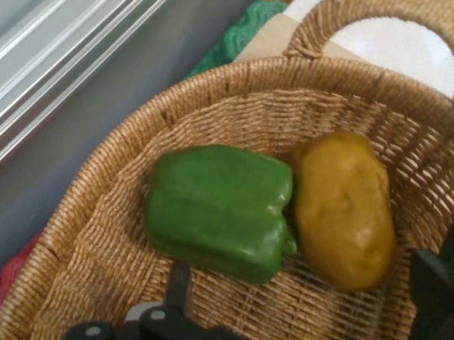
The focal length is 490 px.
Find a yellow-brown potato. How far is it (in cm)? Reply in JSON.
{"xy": [344, 209], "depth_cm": 26.6}
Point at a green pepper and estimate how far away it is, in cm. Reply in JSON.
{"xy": [219, 209], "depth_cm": 25.4}
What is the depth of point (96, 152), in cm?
26.1
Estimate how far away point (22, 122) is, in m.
0.462
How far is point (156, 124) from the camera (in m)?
0.280
